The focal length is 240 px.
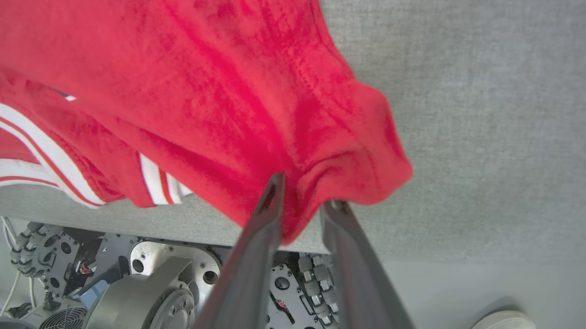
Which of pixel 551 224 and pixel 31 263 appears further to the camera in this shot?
pixel 31 263

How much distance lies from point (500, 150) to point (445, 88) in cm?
4.6

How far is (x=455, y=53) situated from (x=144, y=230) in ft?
0.752

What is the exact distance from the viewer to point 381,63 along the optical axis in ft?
0.384

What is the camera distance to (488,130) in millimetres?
120

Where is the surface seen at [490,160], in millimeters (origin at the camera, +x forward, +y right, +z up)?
(125, 106, 2)

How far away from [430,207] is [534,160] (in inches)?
2.31

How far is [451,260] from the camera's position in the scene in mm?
152

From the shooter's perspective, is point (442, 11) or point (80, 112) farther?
point (80, 112)

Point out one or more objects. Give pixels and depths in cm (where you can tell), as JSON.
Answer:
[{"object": "garment", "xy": [205, 80], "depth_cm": 11.6}, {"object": "pale shoe", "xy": [499, 326]}]

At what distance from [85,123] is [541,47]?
0.242m

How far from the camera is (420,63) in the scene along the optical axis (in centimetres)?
11.4

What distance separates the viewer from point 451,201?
136mm

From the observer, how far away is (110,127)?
0.129 m

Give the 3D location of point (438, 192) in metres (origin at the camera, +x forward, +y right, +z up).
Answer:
(0.135, 0.083, -0.016)

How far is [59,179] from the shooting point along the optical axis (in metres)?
0.149

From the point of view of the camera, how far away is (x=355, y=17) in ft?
0.369
